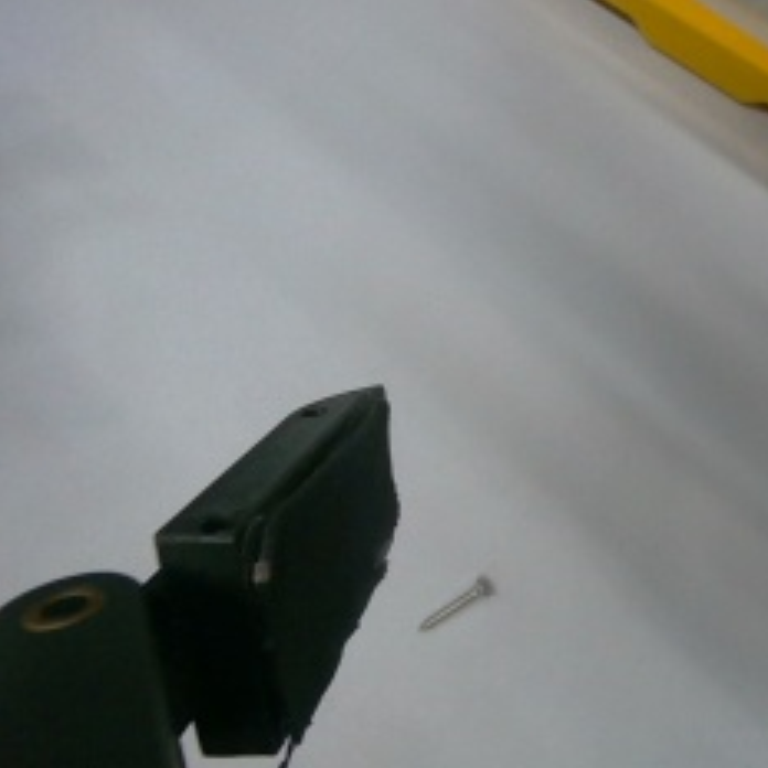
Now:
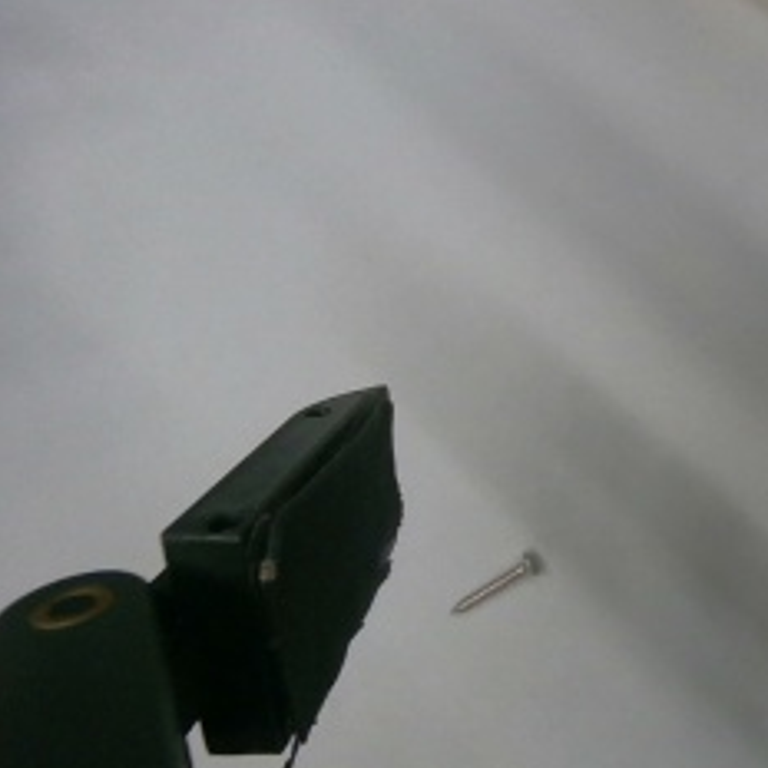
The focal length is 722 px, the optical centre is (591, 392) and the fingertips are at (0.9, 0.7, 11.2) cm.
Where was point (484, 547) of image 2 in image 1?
[447, 572]
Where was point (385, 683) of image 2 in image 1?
[360, 695]
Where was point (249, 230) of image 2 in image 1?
[248, 311]
